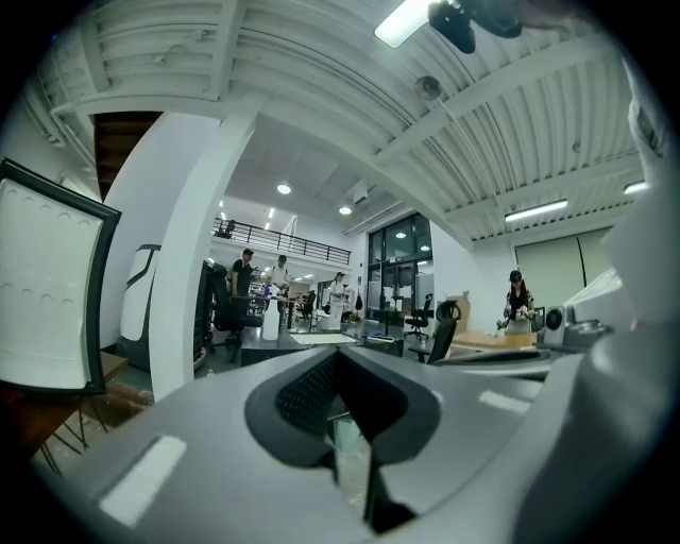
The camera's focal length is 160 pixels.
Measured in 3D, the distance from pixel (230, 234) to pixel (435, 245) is 7.38 m.
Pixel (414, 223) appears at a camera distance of 5.70 m.
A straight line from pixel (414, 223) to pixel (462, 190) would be 3.89 m long.
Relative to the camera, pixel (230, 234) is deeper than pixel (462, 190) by 3.55 m.
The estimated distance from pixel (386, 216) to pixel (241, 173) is 5.89 m.
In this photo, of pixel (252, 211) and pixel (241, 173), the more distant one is pixel (252, 211).
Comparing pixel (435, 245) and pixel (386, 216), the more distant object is pixel (386, 216).
